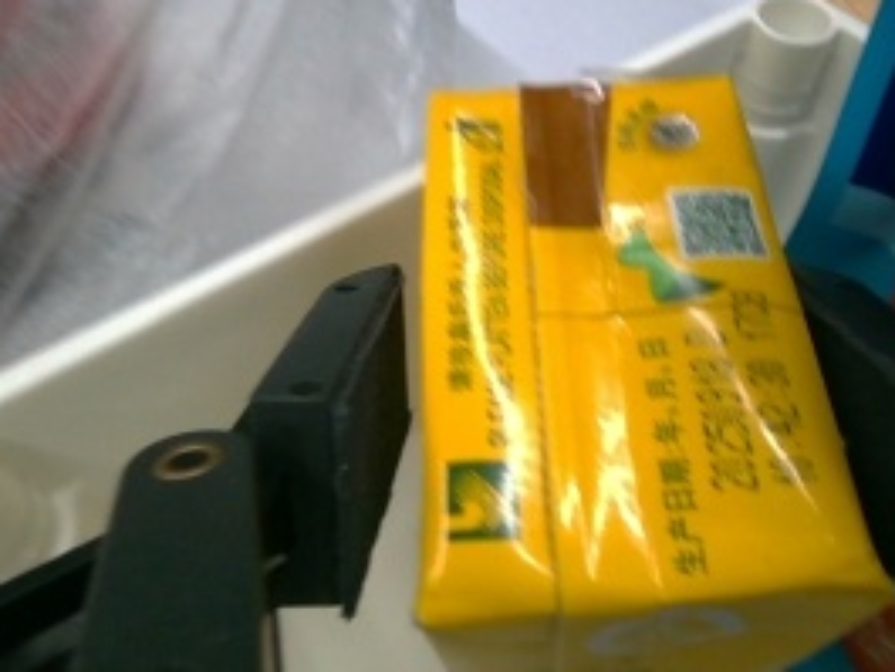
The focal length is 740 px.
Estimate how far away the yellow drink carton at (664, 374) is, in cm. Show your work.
True span ≈ 3.5 cm
Edges: (427, 374), (819, 374)
Apparent span = 819 - 427 = 392 px
Distance from the camera = focal length * true span / apparent span = 740 * 3.5 / 392 = 6.6 cm
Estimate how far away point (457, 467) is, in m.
0.065
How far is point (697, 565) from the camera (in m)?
0.061
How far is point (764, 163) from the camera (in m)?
0.174
